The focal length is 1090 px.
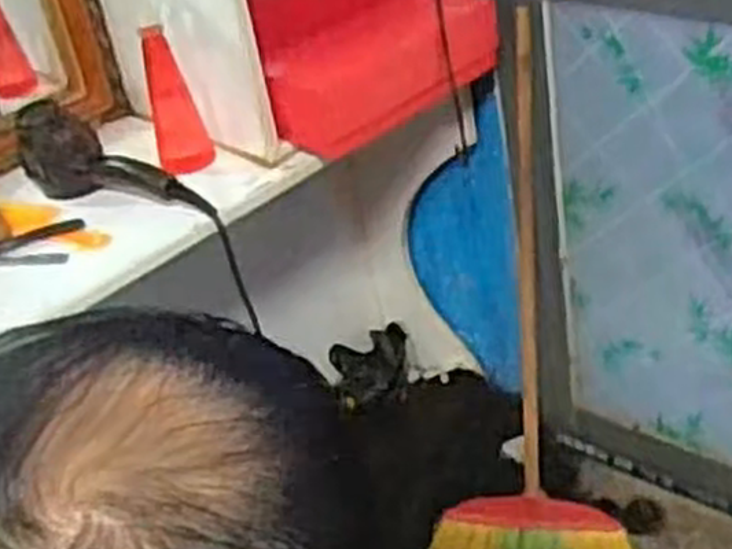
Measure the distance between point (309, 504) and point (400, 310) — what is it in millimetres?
376

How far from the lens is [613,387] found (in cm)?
178.4

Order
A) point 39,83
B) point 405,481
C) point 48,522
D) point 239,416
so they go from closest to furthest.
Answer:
1. point 48,522
2. point 239,416
3. point 39,83
4. point 405,481

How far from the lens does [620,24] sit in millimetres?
1431

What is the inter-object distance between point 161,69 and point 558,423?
3.038 feet

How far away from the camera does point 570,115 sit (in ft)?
5.091

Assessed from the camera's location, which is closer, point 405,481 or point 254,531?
point 254,531

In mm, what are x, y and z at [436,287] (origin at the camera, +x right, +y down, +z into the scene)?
(125, 23, 1921)

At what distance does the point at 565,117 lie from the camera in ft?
5.103

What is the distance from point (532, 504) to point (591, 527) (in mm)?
98

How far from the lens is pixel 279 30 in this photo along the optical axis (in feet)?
4.905

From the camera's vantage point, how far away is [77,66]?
153.9 centimetres

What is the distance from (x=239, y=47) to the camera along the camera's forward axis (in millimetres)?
1315

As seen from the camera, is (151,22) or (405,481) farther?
(405,481)

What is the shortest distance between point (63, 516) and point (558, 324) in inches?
60.55

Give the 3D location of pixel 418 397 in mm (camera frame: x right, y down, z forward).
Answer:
(97, 222, 1986)

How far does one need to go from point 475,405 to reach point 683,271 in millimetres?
548

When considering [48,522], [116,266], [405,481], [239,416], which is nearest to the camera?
[48,522]

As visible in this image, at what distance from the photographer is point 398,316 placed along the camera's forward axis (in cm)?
201.3

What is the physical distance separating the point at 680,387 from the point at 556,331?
0.229m

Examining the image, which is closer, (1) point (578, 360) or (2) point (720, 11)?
(2) point (720, 11)

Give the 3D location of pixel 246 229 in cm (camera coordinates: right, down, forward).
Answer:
(-20.3, -7.8, 191.5)

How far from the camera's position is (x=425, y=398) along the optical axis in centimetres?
199.1
